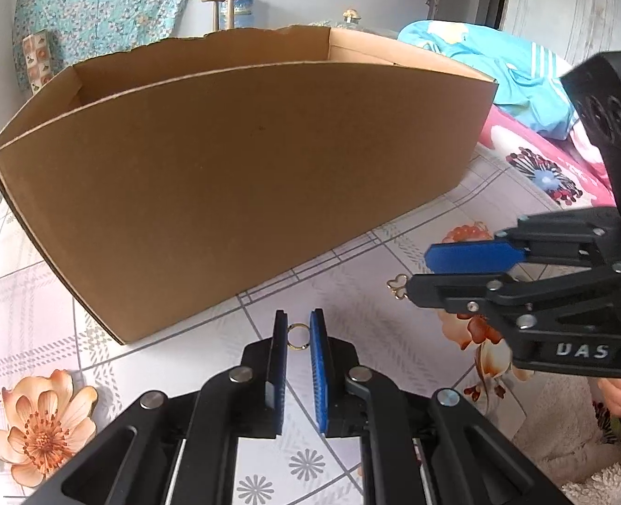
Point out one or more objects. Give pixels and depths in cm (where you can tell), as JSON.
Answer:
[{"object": "small gold ring", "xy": [297, 337]}, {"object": "cardboard box", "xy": [248, 181], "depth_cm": 9.6}]

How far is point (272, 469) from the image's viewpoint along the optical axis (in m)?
0.094

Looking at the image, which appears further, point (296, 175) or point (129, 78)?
point (129, 78)

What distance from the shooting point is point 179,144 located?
0.069 metres

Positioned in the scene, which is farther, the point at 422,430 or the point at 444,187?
the point at 444,187

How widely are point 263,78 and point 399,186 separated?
12.3cm

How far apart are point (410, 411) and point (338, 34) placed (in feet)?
1.192

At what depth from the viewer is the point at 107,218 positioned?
0.068m

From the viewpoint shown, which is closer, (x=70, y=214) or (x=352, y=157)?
(x=70, y=214)

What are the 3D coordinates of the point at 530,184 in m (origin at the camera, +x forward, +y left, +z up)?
(0.245, -0.250, 0.076)

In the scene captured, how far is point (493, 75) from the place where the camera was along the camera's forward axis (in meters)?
0.464

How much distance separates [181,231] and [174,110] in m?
0.045

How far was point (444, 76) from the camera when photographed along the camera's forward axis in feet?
0.380

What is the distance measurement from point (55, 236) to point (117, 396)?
87 millimetres

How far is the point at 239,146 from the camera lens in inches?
3.26

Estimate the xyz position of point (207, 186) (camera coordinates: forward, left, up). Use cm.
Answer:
(8.7, 3.3, 2.2)

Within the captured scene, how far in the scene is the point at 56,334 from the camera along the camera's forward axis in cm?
11.1

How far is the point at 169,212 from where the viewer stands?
0.084 m
